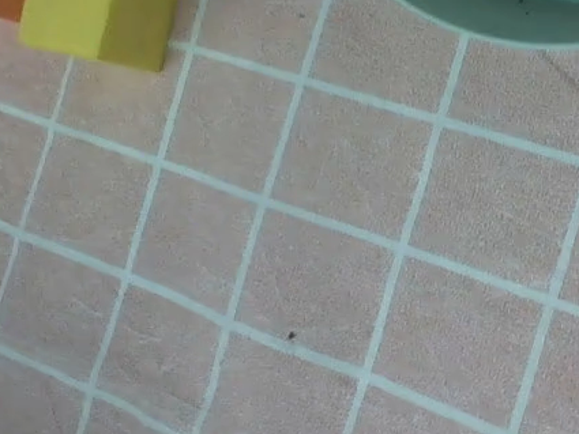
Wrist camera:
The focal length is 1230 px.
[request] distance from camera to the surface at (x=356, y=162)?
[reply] The surface at (x=356, y=162) appears at a camera distance of 37.6 centimeters.
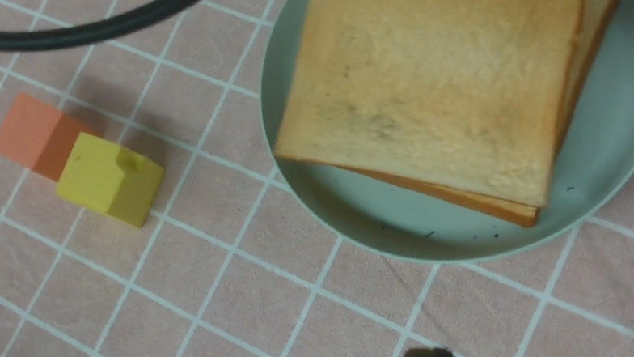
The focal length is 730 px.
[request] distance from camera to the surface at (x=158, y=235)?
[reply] The surface at (x=158, y=235) appears at a camera distance of 38.7 centimeters.
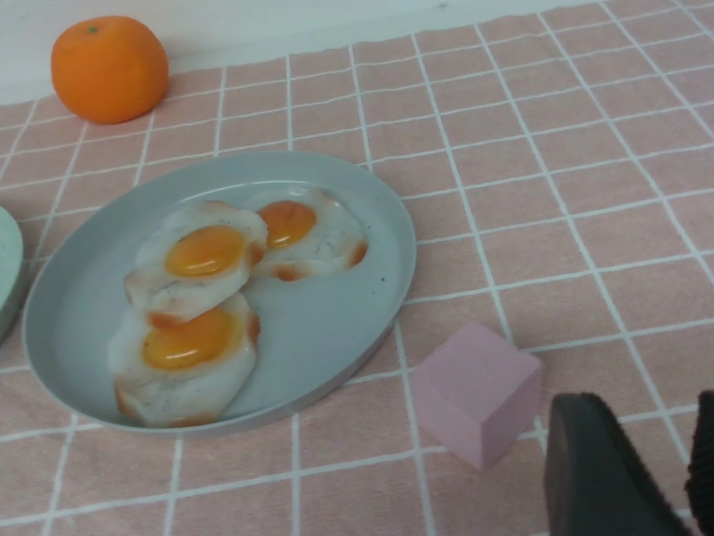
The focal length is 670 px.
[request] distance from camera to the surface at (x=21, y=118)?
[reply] The surface at (x=21, y=118) appears at a camera distance of 50.0 centimeters.
